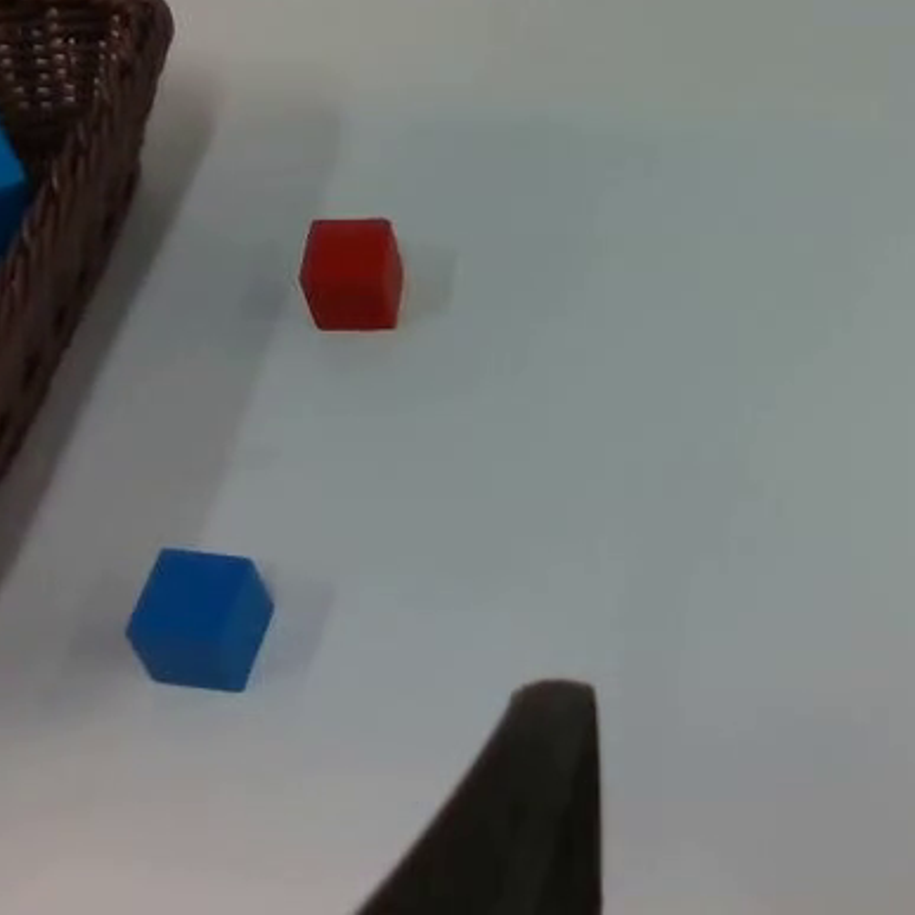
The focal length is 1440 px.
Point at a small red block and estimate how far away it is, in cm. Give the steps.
Position in the image: (348, 270)
Edges: (351, 218), (351, 332)
Size in the image = 332 − 218 = 114 px
Real size ≈ 4.1 cm
Distance = focal length × real size / size in the image = 1440 × 4.1 / 114 = 51.8 cm
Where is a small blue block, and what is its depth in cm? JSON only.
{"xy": [202, 620], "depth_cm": 41.4}
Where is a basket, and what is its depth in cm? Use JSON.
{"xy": [53, 265], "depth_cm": 46.3}
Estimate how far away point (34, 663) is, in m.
0.438
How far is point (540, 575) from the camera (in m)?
0.453
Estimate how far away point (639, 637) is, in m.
0.437
